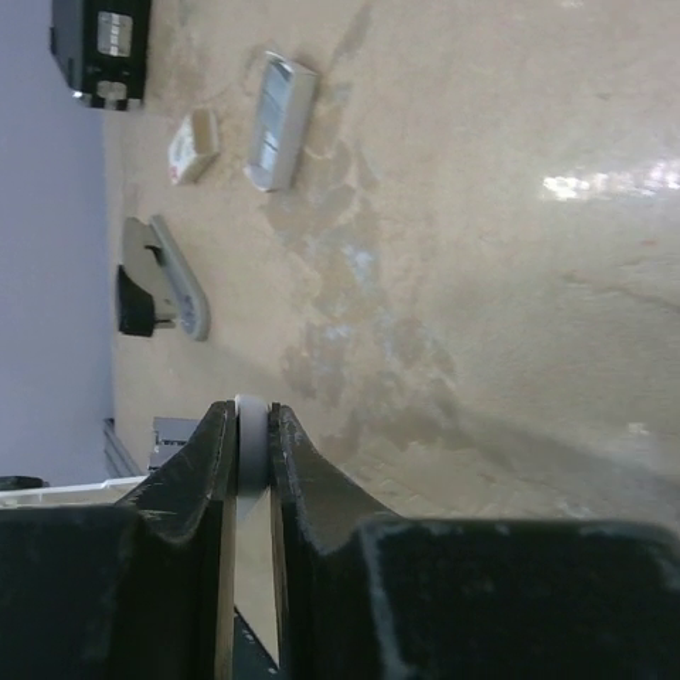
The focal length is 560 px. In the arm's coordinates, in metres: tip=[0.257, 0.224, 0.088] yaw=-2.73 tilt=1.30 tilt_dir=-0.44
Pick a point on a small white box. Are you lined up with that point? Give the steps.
Small white box: pixel (190, 152)
Where the gripper would land if lowered straight down: (469, 398)
Error right in the image ≈ -0.214 m
Error up in the image ≈ 0.129 m
Image right, in the arm's axes = (cos(yaw), sin(yaw)) = (cos(-2.73), sin(-2.73)) = (-0.916, -0.400)
Image up, in the arm's axes = (-sin(yaw), cos(yaw)) = (0.400, -0.916)
Move = error right × image right + error up × image up = -0.214 × (-0.916, -0.400) + 0.129 × (0.400, -0.916) = (0.248, -0.033) m
New position = tip + move = (0.257, 0.224) + (0.248, -0.033) = (0.505, 0.191) m
Distance to move = √(0.248² + (-0.033)²) = 0.250 m
Lined up (within 0.02 m)? 0.250 ≥ 0.02, so no
